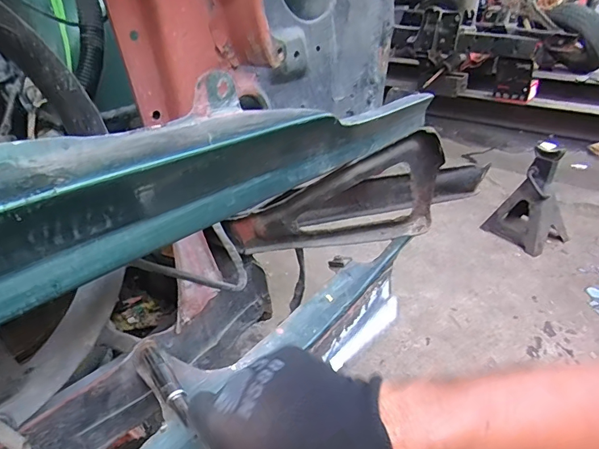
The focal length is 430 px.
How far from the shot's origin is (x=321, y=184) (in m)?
0.418

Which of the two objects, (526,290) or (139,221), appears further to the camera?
(526,290)

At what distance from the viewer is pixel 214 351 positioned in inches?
17.34

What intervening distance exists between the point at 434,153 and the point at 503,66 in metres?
2.177

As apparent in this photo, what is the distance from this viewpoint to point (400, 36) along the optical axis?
8.349 feet

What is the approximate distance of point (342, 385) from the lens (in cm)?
27.6

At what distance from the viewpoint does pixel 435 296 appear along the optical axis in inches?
57.78

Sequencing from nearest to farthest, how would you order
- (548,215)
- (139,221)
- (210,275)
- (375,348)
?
1. (139,221)
2. (210,275)
3. (375,348)
4. (548,215)

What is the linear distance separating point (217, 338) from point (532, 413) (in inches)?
11.60

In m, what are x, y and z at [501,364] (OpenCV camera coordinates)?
(0.573, 0.398, 1.200)

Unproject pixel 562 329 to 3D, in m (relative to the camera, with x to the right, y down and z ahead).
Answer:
(0.800, 0.321, 1.293)

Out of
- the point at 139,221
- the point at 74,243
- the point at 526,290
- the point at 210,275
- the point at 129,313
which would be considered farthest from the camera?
the point at 526,290

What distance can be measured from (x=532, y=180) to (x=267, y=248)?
1.603m

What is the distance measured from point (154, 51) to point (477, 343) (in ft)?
3.923

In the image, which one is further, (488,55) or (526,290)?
(488,55)

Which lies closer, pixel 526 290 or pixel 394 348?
pixel 394 348

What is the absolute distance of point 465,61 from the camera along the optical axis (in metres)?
2.562

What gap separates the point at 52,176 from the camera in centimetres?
18.8

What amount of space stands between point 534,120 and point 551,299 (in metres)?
1.468

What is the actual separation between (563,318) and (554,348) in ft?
0.457

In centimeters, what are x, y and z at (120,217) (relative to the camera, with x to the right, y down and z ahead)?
(-8.9, -0.3, 21.7)

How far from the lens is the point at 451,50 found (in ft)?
8.155

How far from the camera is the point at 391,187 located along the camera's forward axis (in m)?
0.476
